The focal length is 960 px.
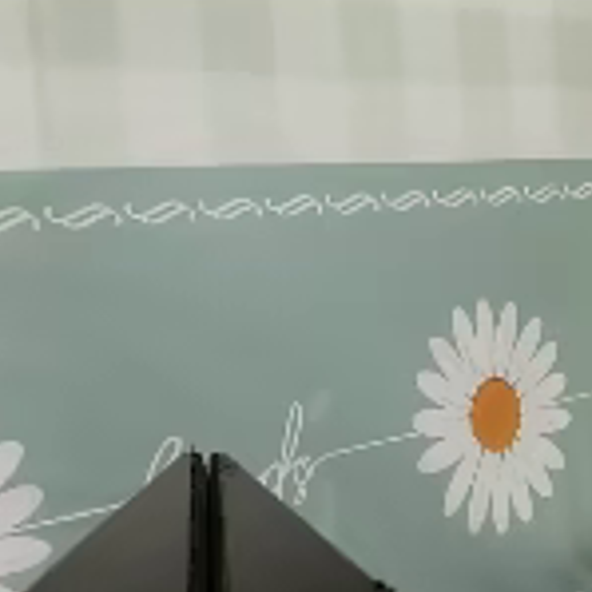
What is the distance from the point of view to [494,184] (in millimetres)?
514

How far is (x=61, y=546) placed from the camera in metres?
0.351

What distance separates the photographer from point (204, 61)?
405 mm

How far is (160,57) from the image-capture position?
39.1 centimetres

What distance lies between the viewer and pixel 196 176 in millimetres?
400

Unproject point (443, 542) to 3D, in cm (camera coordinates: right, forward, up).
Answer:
(7.3, 47.4, -12.2)

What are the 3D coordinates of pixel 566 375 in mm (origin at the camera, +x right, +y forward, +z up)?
(149, 542, -44)

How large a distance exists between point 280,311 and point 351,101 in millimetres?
109

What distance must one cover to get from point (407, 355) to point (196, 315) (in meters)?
0.121

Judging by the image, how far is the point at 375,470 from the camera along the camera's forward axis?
45.0cm

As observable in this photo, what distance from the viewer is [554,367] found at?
0.536 m

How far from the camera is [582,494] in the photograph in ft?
1.787

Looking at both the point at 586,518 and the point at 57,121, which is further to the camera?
the point at 586,518

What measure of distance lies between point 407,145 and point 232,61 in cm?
10.6

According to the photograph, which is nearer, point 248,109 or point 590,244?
point 248,109

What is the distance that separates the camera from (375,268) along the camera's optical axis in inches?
18.06

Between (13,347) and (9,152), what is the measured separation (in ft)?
0.237

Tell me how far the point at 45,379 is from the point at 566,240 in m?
0.319

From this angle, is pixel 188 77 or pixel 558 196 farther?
pixel 558 196

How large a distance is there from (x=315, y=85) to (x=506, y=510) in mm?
240

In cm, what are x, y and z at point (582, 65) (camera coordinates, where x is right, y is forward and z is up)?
(16.2, 56.5, 13.1)
